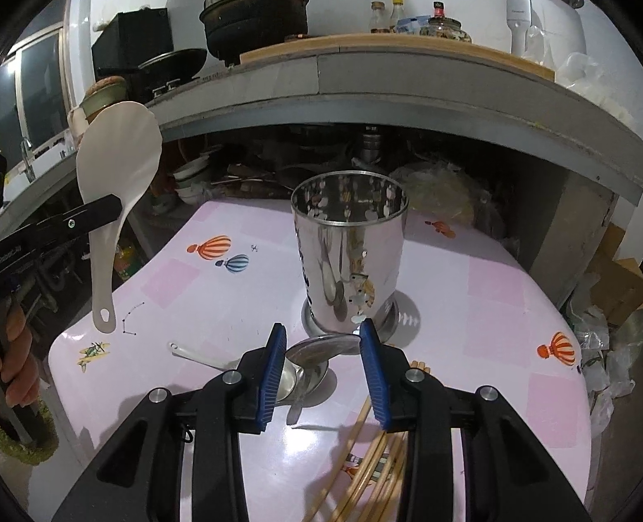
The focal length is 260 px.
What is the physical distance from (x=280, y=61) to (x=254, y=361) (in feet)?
1.199

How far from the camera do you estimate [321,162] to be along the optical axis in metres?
0.802

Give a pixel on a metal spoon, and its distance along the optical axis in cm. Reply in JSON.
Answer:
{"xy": [320, 349], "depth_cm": 14.4}

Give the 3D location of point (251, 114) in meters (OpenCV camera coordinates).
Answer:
(-0.123, -0.257, 0.379)

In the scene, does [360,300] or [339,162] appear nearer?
[360,300]

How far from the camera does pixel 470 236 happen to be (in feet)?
1.334

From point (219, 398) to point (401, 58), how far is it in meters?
0.342

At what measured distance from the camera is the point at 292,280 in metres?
0.368

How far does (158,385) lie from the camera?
0.790ft

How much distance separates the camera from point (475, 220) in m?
0.481

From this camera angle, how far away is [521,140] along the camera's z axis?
0.783 ft

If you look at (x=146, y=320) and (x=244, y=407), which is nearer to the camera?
(x=244, y=407)

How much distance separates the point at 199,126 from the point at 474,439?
59.9 centimetres

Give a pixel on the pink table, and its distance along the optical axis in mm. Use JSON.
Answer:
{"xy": [489, 325], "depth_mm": 273}

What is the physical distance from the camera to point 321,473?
0.174 m

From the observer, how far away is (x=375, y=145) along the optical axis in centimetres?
72.3

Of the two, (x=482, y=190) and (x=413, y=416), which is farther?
(x=482, y=190)

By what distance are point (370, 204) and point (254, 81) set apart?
26.5cm

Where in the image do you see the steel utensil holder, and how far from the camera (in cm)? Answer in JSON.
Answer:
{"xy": [351, 255], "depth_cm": 19.5}

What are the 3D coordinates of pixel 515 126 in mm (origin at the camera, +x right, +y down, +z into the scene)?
(258, -181, 228)
